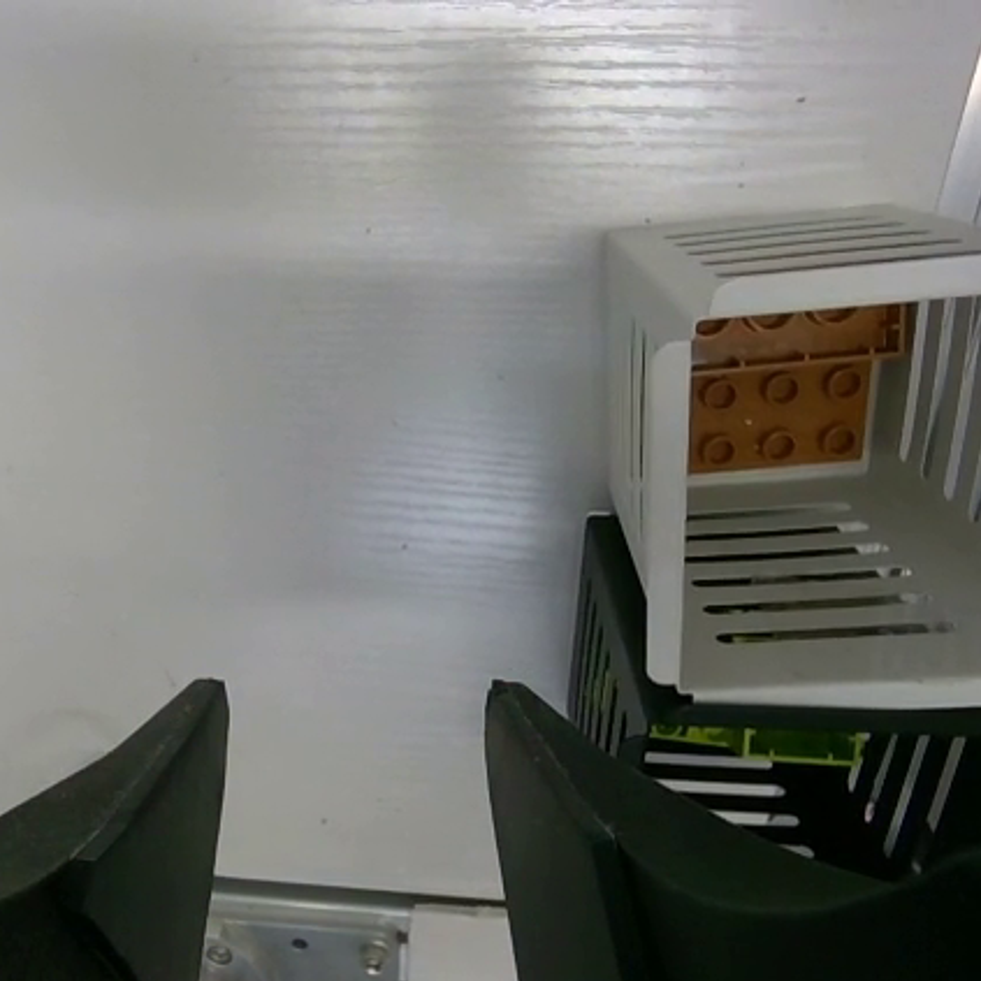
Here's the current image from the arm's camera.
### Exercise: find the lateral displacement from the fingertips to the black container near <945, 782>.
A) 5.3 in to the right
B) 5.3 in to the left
A

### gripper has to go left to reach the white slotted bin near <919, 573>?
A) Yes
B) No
B

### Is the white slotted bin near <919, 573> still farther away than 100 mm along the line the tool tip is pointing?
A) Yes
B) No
B

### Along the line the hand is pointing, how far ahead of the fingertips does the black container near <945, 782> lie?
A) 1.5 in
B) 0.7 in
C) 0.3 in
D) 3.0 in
B

